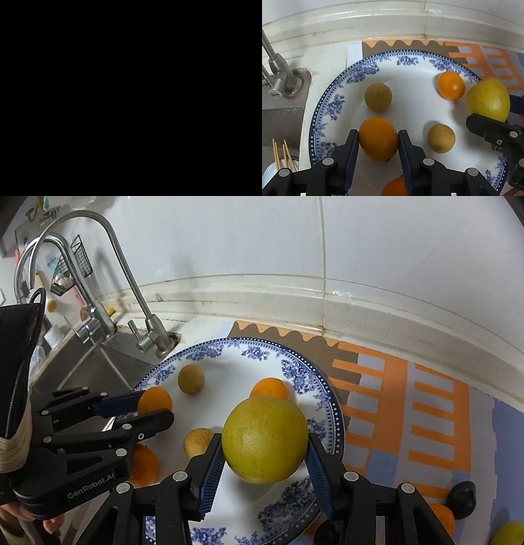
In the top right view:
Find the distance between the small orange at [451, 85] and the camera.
5.8 inches.
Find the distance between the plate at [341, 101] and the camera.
6.1 inches.
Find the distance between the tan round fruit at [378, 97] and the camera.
5.5 inches.
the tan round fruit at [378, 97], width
1.1 inches.
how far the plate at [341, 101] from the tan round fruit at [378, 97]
1.6 inches.
